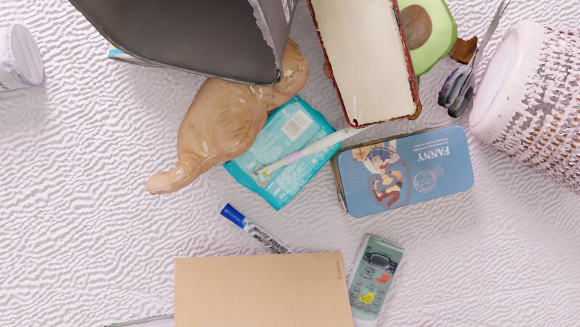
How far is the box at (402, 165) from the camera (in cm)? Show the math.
Edge pixels: (336, 185), (469, 154)
Physical size across the line of sight: about 17.6 cm
Size in the image = sqrt((469 - 336)^2 + (185 - 154)^2) = 137 px
Focal length: about 470 px
Distance from the camera = focal length * physical size / size in the image = 470 * 17.6 / 137 = 60.4 cm
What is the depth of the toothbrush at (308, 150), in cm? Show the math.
Edge pixels: (259, 185), (371, 125)
Physical size across the line of sight: about 15.1 cm
Size in the image = sqrt((371 - 259)^2 + (185 - 125)^2) = 127 px
Distance from the camera = focal length * physical size / size in the image = 470 * 15.1 / 127 = 55.9 cm
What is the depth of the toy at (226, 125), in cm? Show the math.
Edge pixels: (292, 39), (154, 194)
Physical size across the line of sight: about 23.5 cm
Size in the image = sqrt((292 - 154)^2 + (194 - 39)^2) = 208 px
Distance from the camera = focal length * physical size / size in the image = 470 * 23.5 / 208 = 53.1 cm
